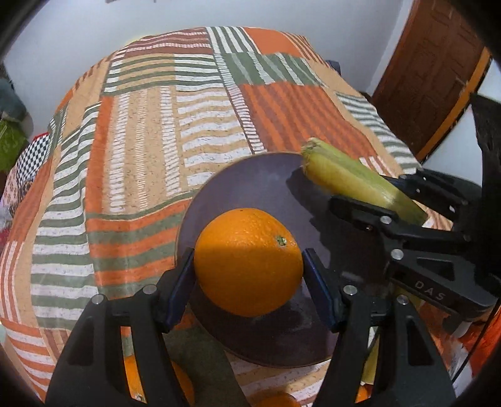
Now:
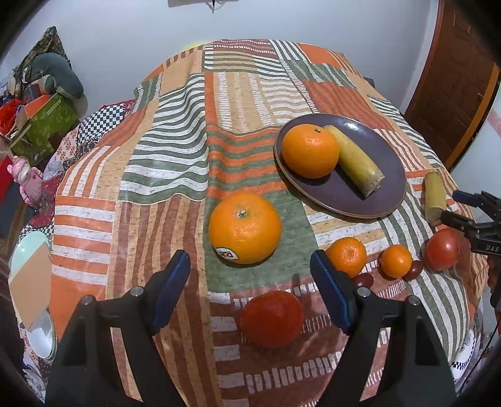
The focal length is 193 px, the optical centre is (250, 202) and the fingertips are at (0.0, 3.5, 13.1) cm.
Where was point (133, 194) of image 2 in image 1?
[48, 320]
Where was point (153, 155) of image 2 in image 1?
[48, 265]
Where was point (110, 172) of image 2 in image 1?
[21, 293]
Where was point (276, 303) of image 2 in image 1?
out of view
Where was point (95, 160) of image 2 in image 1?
[8, 273]
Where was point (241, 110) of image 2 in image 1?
[141, 163]
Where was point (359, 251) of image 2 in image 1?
out of view
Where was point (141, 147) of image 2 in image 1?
[37, 249]
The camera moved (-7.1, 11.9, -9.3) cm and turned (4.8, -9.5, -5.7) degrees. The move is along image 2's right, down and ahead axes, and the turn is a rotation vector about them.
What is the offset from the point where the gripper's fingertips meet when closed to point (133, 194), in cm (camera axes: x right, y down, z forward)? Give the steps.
In image 1: (48, 320)
Lens distortion: too large to triangulate
Depth ≈ 19.7 cm
Right of the camera ≈ -13.8 cm
Down from the camera ≈ -0.9 cm
Offset = (right, down, depth) - fingertips = (-13.8, -0.9, 19.7) - (0.0, 3.5, 13.1) = (-13.8, -4.4, 6.6) cm
Between the fingers? no
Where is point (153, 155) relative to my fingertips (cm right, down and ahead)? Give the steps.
In image 1: (48, 265)
Lens distortion: too large to triangulate
Depth ≈ 22.9 cm
Right of the camera ≈ -13.0 cm
Down from the camera ≈ -6.3 cm
Offset = (right, down, depth) - fingertips = (-13.0, -6.3, 22.9) - (0.0, 3.5, 13.1) = (-13.0, -9.8, 9.8) cm
Between the fingers? no
